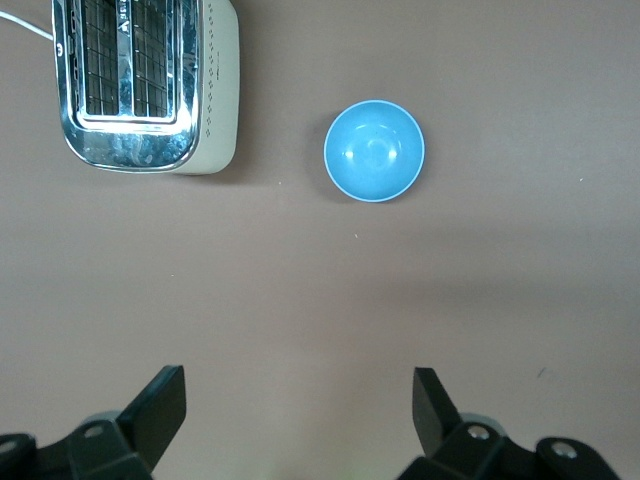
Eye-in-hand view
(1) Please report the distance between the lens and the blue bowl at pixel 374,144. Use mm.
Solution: 555mm
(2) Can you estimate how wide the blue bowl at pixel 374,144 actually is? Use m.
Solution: 0.14m
